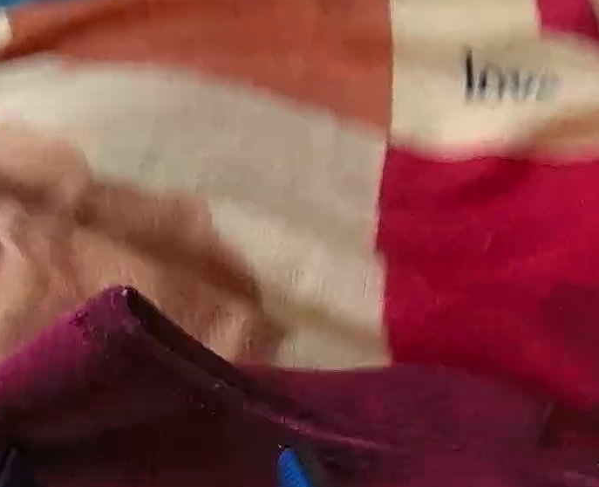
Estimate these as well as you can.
Input: I'd like the distance from the camera to the blanket located at <159, 199>. Report lengths in inches.
Output: 7.6
Input: camera distance: the point at <21, 332> less than the point at <531, 147>? (yes/no)
Output: yes
Input: Checking: how far is the point at <544, 20> from my camera right now? Report lengths in inches.
Output: 9.6
Input: How much more distant from the viewpoint is the point at <25, 113> than the point at <242, 238>? Report lengths in inches.
Output: 1.8
Input: Which lies at a shorter distance from the camera: the point at <99, 21> or the point at <166, 250>?
Output: point at <166, 250>
